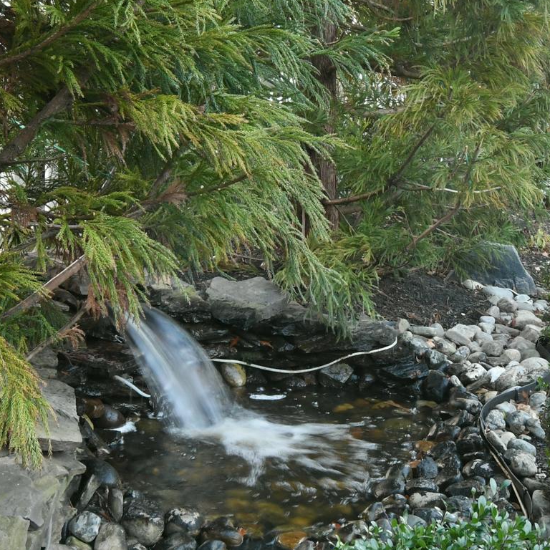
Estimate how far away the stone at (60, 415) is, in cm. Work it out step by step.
Edge pixels: (57, 379), (57, 451)
Real size ≈ 24.8 cm
Size in the image = 451 - 379 = 72 px
Focal length ≈ 980 px
Distance = focal length × real size / size in the image = 980 × 24.8 / 72 = 337.6 cm
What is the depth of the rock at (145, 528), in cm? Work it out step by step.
Edge pixels: (121, 522), (164, 522)
Real size ≈ 13.7 cm
Size in the image = 164 - 121 = 43 px
Distance = focal length × real size / size in the image = 980 × 13.7 / 43 = 312.2 cm
